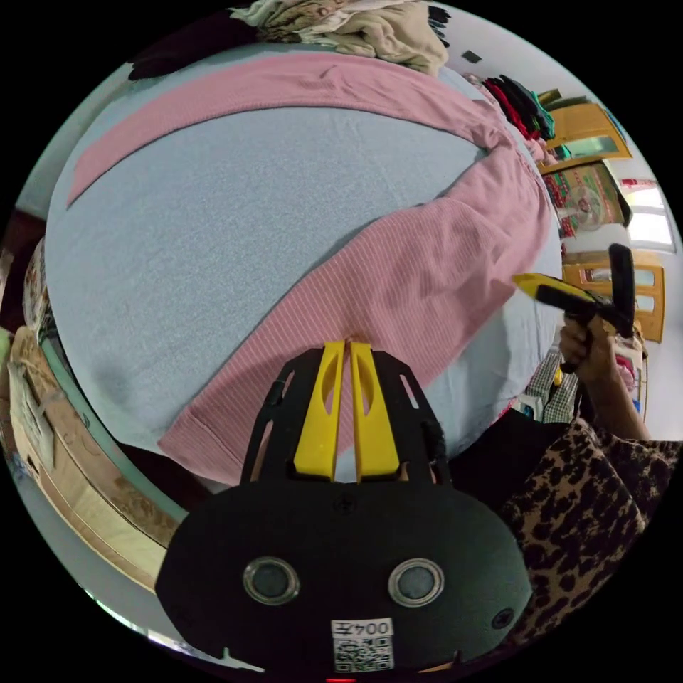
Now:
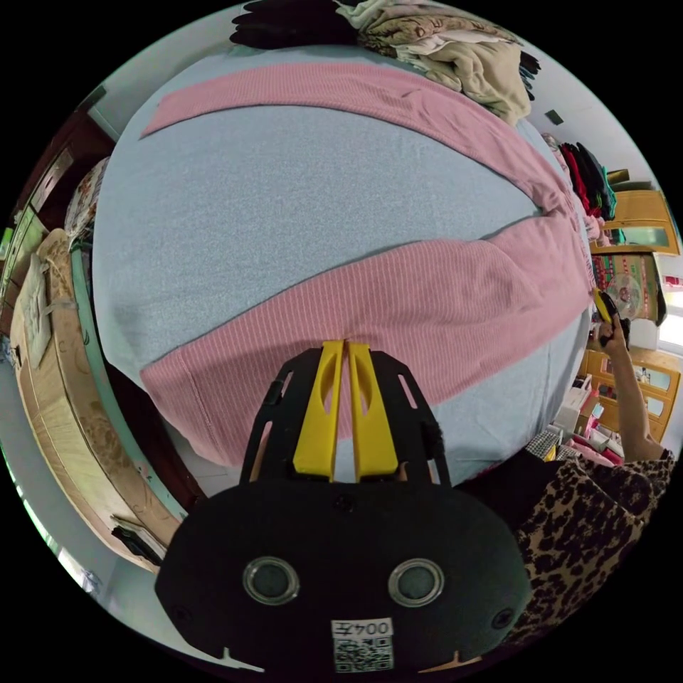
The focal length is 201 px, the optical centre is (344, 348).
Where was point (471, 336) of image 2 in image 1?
[457, 294]
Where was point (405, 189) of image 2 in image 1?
[354, 170]
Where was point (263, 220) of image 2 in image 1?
[223, 247]
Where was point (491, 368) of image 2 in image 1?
[483, 316]
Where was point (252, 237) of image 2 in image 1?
[219, 268]
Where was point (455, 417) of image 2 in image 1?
[464, 372]
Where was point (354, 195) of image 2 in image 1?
[306, 191]
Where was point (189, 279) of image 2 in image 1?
[170, 333]
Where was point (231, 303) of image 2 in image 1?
[222, 342]
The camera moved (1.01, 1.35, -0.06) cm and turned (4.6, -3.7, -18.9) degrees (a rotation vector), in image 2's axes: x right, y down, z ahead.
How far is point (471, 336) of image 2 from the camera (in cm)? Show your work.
Match in image 1: (457, 294)
Lens distortion: too large to triangulate
Depth ~ 18.0 cm
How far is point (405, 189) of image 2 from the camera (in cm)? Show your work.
Match in image 1: (354, 170)
Lens distortion: too large to triangulate
Depth ~ 15.0 cm
